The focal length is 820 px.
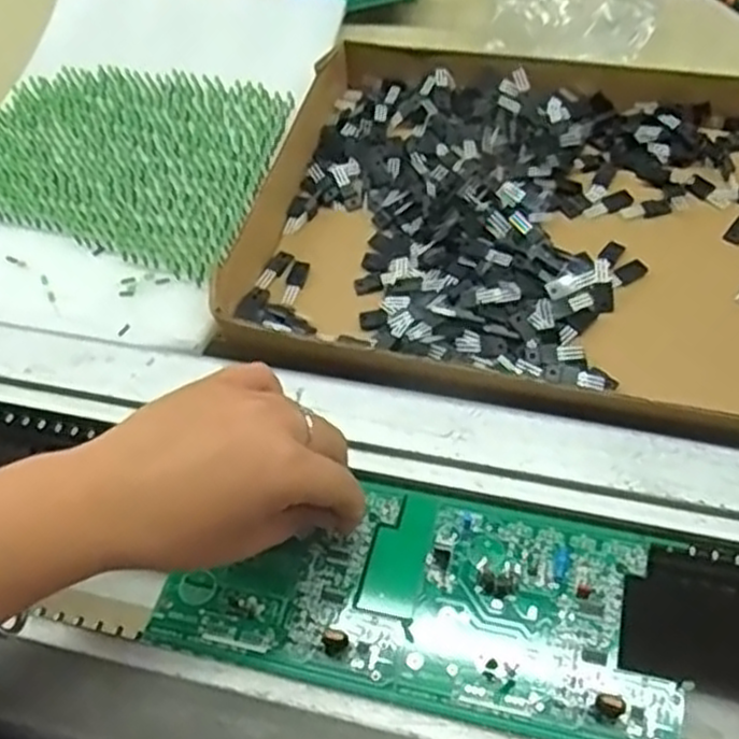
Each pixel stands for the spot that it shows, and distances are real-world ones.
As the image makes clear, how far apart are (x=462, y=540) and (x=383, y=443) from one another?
2.28 inches

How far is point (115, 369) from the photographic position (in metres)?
0.42

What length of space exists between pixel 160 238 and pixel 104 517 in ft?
0.78

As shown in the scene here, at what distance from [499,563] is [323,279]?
19.3 cm

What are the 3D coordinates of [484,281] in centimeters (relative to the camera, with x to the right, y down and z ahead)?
(6.1, -4.6, 43.2)

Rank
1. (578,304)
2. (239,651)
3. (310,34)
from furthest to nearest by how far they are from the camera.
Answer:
(310,34) → (578,304) → (239,651)

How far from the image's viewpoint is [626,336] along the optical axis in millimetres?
423

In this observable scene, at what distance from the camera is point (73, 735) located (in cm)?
31.5

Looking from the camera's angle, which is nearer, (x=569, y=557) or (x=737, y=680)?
(x=569, y=557)

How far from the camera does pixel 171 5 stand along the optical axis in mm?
589

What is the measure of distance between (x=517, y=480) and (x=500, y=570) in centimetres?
4.3

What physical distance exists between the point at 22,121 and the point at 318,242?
23.4 centimetres

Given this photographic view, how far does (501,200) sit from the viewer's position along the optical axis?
46.8 cm

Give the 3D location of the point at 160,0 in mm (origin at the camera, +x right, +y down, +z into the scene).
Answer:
(-146, -259, 586)

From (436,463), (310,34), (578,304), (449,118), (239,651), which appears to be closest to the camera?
(239,651)

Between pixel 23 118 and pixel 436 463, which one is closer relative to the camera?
pixel 436 463

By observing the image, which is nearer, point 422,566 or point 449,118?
point 422,566

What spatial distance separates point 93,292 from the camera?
468 mm

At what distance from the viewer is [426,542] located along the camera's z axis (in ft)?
1.19

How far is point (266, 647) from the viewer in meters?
0.34

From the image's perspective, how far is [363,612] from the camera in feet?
1.13

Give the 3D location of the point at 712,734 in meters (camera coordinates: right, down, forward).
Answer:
(0.171, 0.182, 0.402)

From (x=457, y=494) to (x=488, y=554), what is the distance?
32 millimetres
